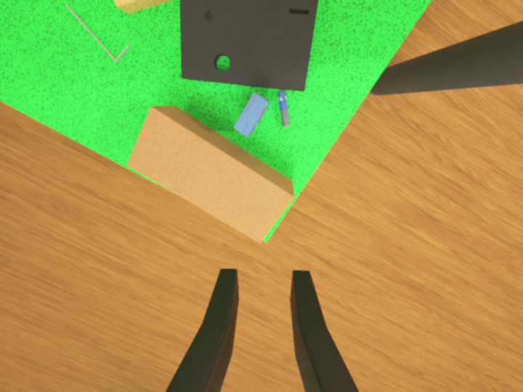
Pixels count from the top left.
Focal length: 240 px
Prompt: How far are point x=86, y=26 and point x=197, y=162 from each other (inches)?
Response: 9.2

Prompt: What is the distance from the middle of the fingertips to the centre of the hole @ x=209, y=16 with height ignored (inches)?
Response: 7.5

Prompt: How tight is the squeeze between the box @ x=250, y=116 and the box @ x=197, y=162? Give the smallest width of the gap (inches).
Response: 1.2

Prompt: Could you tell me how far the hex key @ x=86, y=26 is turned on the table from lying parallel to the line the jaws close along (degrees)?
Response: 50

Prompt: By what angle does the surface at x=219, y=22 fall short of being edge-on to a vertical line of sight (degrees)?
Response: 90

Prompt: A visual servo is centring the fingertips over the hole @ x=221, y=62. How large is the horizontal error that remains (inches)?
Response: 5.6

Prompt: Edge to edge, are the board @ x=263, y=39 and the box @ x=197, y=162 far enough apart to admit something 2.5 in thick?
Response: no

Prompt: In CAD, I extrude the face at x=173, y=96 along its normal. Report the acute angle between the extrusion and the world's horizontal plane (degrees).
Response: 90

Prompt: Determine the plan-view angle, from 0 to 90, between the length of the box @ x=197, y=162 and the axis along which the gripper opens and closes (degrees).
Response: 32

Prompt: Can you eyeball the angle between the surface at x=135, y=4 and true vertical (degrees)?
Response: 1

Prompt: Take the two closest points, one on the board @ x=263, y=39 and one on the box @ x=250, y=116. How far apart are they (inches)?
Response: 0.3

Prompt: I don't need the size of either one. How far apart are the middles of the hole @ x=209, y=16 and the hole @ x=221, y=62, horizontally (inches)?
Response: 2.0

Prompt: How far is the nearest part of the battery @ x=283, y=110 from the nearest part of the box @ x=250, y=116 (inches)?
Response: 0.4

